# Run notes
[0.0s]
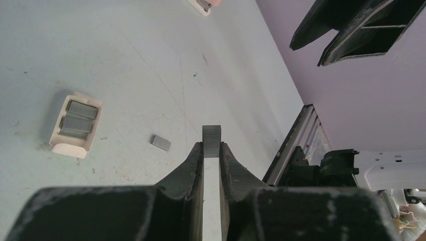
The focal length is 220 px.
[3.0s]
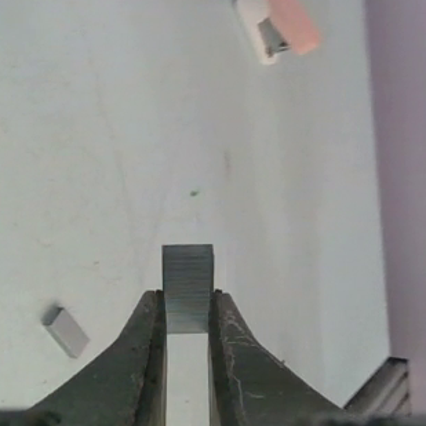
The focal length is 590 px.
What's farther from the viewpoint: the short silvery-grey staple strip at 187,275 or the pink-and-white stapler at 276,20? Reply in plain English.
From the camera's viewpoint, the farther of the short silvery-grey staple strip at 187,275 and the pink-and-white stapler at 276,20 is the pink-and-white stapler.
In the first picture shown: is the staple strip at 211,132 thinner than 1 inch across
Yes
